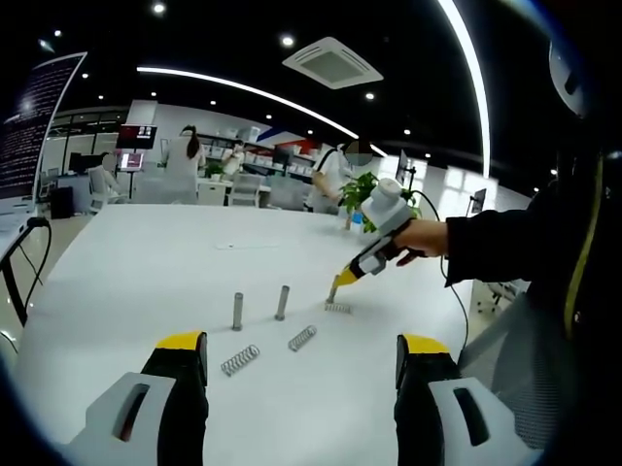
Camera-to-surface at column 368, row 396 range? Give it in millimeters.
184 mm
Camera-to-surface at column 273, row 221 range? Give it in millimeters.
977 mm
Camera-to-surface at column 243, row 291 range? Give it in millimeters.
357 mm
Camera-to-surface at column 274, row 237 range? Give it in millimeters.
731 mm
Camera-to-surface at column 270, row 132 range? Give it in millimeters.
5590 mm
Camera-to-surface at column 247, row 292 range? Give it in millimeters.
358 mm
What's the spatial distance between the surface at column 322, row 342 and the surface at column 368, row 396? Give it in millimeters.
110 mm
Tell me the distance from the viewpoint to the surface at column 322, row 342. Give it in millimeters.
274 mm
